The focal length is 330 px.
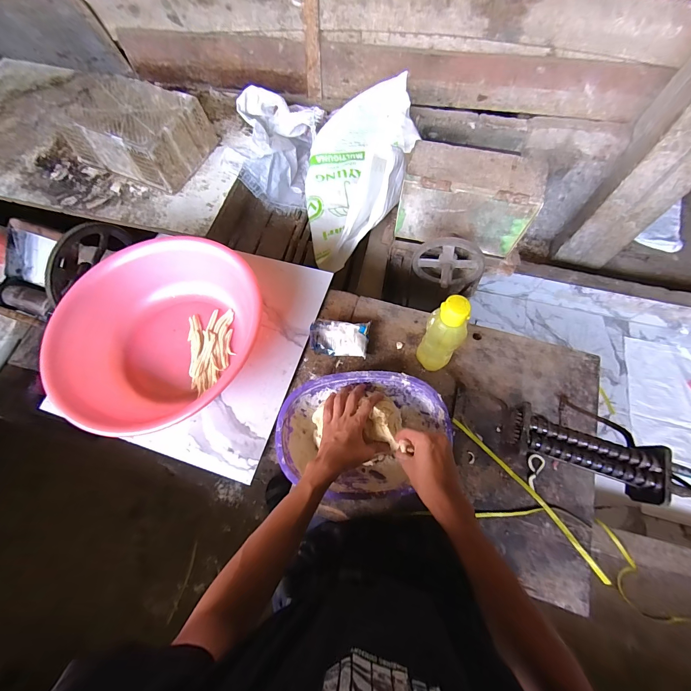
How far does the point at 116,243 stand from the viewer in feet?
2.771

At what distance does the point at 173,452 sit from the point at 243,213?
1.042 metres

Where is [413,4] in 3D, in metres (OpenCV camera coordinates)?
(0.236, -1.191, 1.156)

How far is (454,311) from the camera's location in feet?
1.688

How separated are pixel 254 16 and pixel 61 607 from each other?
7.802 ft

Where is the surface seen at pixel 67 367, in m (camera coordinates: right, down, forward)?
(-0.541, 0.043, 0.644)

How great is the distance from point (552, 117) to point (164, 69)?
1.700m

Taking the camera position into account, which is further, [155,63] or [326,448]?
[155,63]

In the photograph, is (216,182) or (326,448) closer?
(326,448)

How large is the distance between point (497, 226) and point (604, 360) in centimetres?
113.7

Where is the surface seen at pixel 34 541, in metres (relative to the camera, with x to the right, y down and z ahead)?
(-1.224, 0.771, 1.304)

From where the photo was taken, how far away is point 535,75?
1278 millimetres

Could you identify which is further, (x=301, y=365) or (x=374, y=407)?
(x=301, y=365)

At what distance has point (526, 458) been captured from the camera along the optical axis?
626mm

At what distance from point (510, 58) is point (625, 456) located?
1497 mm

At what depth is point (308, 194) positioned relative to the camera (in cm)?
122.8

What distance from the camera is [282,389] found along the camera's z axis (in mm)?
686

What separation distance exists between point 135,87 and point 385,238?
1.118m

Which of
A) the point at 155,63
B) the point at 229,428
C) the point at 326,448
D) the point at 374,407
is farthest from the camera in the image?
the point at 155,63

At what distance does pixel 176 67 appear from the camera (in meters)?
1.483

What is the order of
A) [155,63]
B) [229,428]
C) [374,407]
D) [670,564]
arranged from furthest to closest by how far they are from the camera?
[155,63] > [670,564] > [229,428] > [374,407]

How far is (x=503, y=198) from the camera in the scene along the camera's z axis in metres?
0.833

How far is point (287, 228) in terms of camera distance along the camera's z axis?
54.13 inches
